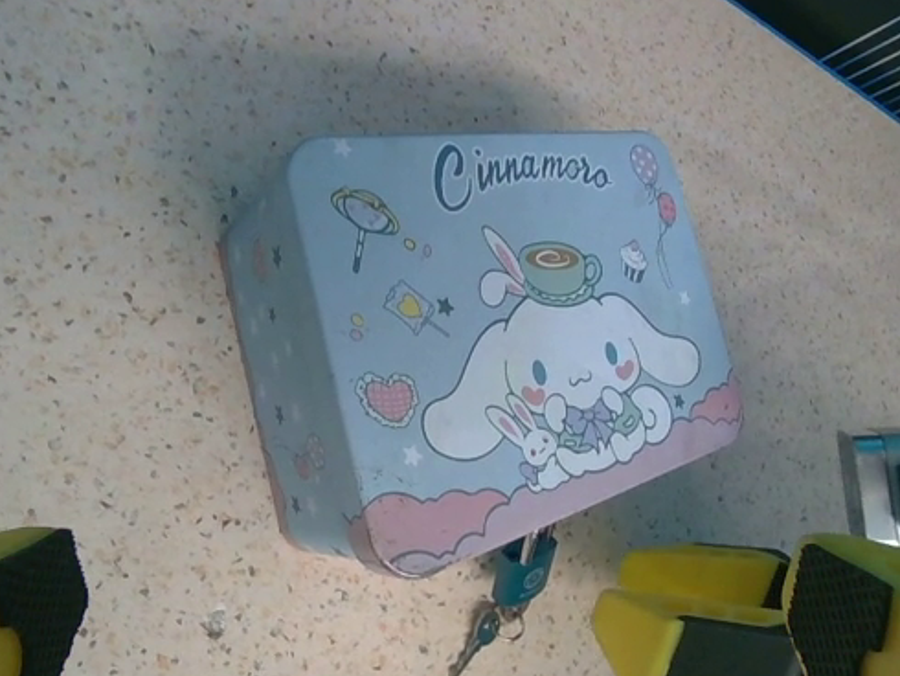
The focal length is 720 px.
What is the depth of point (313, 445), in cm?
21.3
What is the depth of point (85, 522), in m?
0.22
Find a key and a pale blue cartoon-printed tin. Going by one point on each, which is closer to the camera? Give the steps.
Key: at (485, 629), depth: about 28.5 cm
Pale blue cartoon-printed tin: at (482, 338), depth: about 22.3 cm
Compare the depths: 22.3 < 28.5
Answer: pale blue cartoon-printed tin
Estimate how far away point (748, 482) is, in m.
0.39
